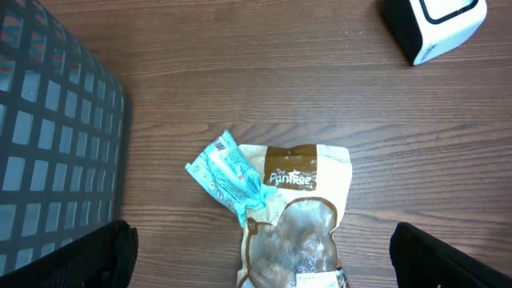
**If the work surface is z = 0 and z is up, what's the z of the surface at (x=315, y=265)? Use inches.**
1.5 inches

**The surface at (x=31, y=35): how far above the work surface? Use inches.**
7.7 inches

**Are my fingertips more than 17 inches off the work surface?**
no

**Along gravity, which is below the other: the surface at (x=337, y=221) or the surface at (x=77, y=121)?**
the surface at (x=337, y=221)

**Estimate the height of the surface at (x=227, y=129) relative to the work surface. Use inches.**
0.0 inches

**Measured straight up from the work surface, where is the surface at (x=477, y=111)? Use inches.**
0.0 inches

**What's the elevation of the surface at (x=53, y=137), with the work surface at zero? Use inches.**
6.3 inches

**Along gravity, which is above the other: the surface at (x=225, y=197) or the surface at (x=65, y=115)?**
the surface at (x=65, y=115)

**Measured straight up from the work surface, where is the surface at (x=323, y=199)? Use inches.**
0.9 inches

